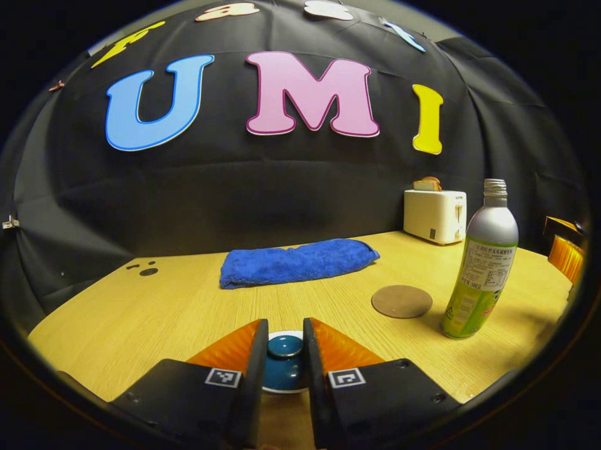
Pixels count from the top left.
[request] Guess how far the surface at (439,171) is from the lens.
A. 545 mm B. 1189 mm
[reply] A
[request] Under 210 mm from the camera, the surface at (183,230)?
A. Yes B. No
[reply] B
[request] Work out how far the surface at (158,195) is from the camera's viewpoint.
A. 766 mm B. 1371 mm C. 428 mm
[reply] C
